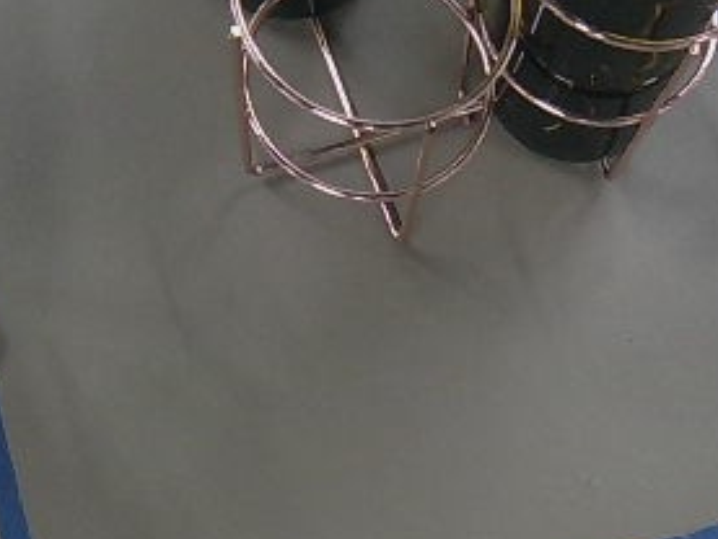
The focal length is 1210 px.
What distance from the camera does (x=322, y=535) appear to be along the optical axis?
0.432 metres

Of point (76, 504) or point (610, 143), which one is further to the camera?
point (610, 143)

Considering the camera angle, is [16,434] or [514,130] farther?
[514,130]

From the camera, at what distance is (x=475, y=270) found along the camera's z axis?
0.464 meters

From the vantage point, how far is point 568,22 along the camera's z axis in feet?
1.260

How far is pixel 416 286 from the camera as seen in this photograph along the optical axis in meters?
0.461

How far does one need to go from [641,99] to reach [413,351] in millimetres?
123

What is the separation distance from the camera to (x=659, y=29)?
1.262 feet

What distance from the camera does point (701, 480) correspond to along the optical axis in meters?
0.445

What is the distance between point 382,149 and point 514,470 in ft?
0.442

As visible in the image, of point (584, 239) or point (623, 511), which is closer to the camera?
point (623, 511)

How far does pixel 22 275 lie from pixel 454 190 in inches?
6.45

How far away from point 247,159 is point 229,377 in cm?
8.4

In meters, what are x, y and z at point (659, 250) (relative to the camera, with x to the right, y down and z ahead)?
(0.118, -0.008, 0.471)

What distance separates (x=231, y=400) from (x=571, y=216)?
149mm

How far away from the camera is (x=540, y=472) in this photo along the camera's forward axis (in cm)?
44.3

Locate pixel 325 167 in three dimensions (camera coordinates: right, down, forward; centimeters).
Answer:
(-1.2, -3.9, 47.3)

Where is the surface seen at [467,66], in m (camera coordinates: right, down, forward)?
(0.044, -0.080, 0.490)

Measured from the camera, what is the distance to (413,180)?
0.473 m

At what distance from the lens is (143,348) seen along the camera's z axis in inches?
17.68

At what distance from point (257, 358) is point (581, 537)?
5.42 inches
